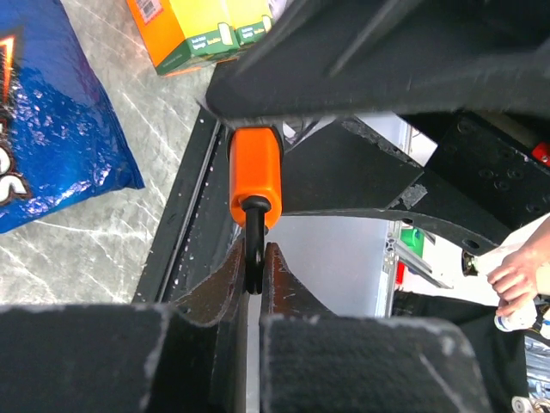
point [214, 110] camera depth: 3.6 in
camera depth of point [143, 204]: 14.0 in
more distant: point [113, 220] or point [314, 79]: Point [113, 220]
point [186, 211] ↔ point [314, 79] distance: 13.1 in
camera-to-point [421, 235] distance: 36.6 in
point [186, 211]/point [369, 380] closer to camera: Point [369, 380]
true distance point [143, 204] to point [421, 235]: 31.3 in
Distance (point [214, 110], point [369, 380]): 3.1 in
